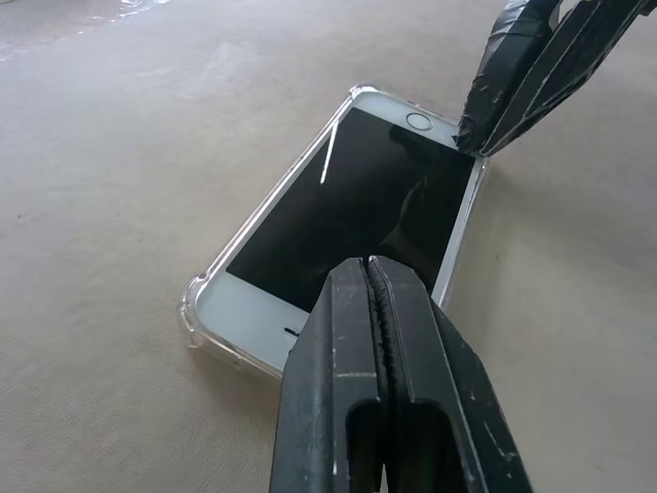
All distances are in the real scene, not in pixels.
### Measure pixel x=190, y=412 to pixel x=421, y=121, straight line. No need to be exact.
0.13 metres

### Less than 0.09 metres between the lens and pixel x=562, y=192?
nope

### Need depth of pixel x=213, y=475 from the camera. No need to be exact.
0.09 metres

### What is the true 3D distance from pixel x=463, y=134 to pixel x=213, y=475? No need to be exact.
0.13 metres

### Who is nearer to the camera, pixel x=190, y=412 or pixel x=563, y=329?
pixel x=190, y=412

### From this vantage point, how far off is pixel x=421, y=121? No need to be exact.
0.16 metres

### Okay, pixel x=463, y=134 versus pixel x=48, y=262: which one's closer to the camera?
pixel x=48, y=262

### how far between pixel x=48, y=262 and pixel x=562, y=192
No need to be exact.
0.18 metres

